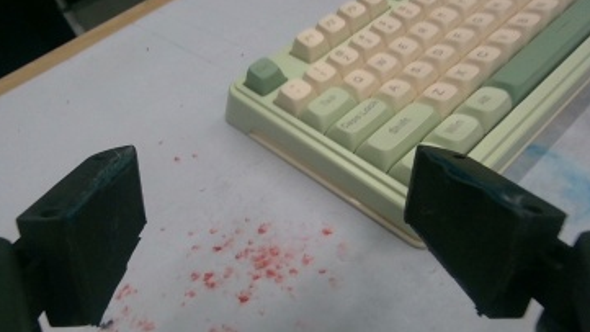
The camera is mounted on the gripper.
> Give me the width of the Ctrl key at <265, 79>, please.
20 mm
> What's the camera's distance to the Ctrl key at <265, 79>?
199 mm
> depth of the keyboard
181 mm
